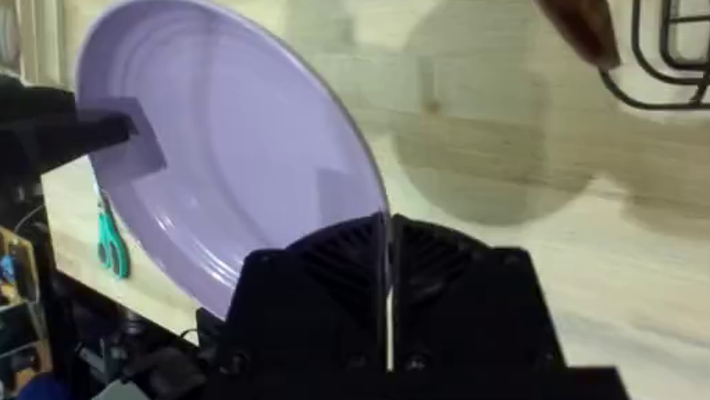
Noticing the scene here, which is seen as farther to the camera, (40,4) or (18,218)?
(18,218)

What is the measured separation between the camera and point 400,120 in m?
0.439

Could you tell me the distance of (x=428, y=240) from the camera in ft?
0.551

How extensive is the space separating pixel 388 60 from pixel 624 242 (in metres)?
0.235

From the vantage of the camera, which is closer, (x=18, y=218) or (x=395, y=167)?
(x=395, y=167)

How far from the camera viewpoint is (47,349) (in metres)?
1.404

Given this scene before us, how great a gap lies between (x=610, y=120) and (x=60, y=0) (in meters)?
0.759

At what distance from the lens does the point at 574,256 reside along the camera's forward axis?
375 millimetres

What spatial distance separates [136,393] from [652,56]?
1.698ft

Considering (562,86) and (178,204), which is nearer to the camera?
(178,204)

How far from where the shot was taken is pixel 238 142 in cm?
23.0

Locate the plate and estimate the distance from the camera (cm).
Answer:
(224, 147), 23.6 cm

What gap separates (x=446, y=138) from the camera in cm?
41.6

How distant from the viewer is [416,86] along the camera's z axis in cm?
42.2

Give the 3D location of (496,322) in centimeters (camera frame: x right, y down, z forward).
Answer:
(3.5, 3.0, 12.5)

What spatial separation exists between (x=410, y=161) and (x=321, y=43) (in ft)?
0.463

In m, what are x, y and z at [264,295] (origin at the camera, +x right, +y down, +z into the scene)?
(-0.025, 0.026, 0.142)

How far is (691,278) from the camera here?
12.99 inches
